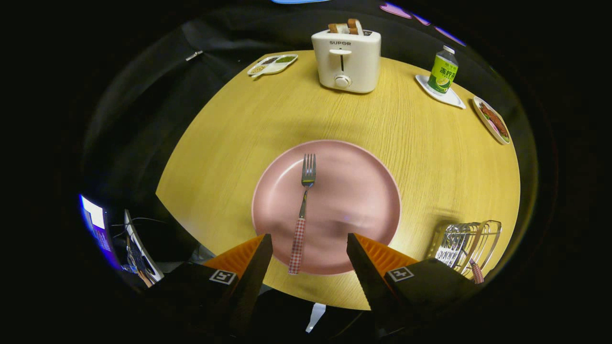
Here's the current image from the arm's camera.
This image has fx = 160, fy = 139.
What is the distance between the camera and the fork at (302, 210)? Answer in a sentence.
The range from the camera to the fork at (302, 210) is 0.211 meters.
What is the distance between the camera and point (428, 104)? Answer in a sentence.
The range from the camera to point (428, 104) is 0.250 meters.
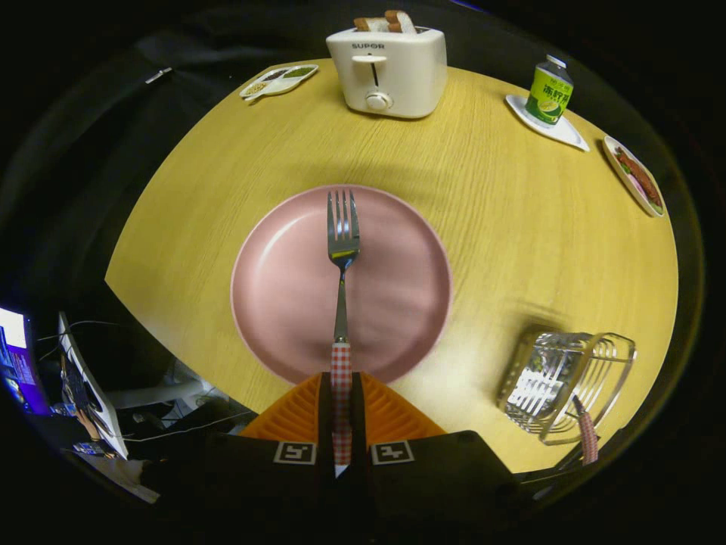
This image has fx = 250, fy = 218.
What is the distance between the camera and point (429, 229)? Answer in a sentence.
The range from the camera to point (429, 229) is 0.207 meters.
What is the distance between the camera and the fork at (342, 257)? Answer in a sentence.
The range from the camera to the fork at (342, 257) is 0.200 meters.
